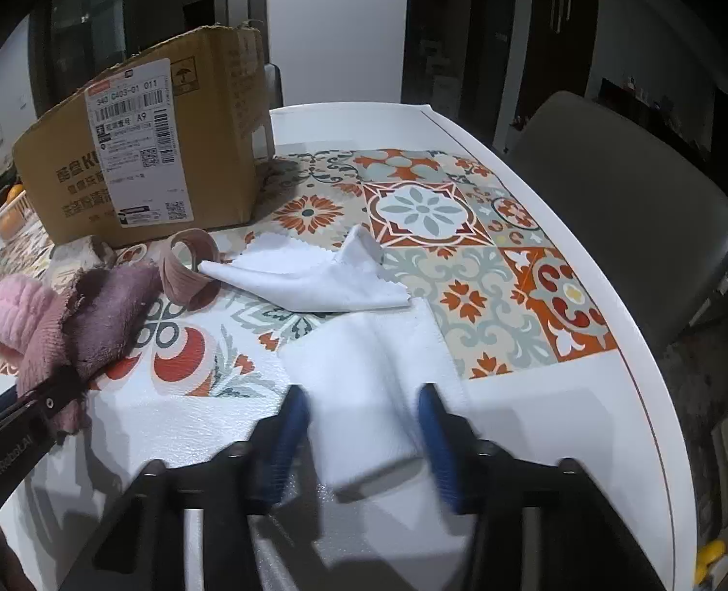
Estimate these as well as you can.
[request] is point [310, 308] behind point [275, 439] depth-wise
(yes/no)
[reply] yes
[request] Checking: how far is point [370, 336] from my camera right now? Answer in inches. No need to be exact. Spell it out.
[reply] six inches
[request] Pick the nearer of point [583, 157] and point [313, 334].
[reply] point [313, 334]
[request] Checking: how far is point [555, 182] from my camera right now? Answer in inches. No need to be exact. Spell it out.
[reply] twelve inches
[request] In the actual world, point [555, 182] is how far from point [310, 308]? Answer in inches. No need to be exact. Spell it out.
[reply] fourteen inches
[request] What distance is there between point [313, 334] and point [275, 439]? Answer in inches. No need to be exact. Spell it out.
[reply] three inches
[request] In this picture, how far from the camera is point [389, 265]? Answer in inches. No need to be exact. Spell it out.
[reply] seven inches
